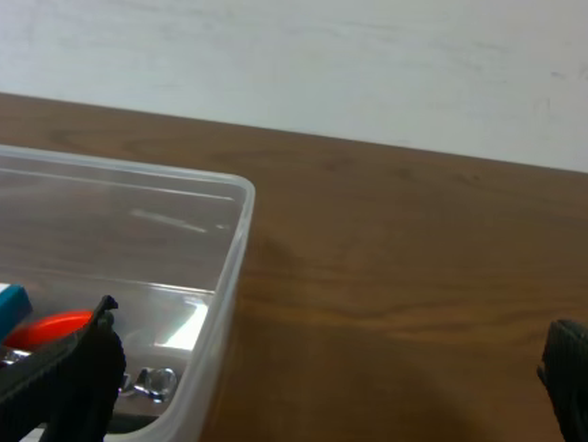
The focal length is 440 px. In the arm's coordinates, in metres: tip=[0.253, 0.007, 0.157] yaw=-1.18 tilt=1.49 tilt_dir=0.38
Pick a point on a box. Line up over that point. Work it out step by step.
Box: at (83, 229)
Spot straight below the gripper: below the image
Gap right in the image ≈ -0.165 m
Gap up in the image ≈ 0.195 m
Image right, in the arm's axes = (cos(yaw), sin(yaw)) = (cos(-1.18), sin(-1.18)) = (0.381, -0.925)
Image up, in the arm's axes = (-sin(yaw), cos(yaw)) = (0.925, 0.381)
Move = gap right * image right + gap up * image up = -0.165 * (0.381, -0.925) + 0.195 * (0.925, 0.381) = (0.118, 0.227) m
New position = tip + move = (0.253, 0.007) + (0.118, 0.227) = (0.371, 0.234) m
Length of the move = sqrt(0.118^2 + 0.227^2) = 0.256 m
Lined up before the move (within 0.02 m)? 0.256 >= 0.02, so no
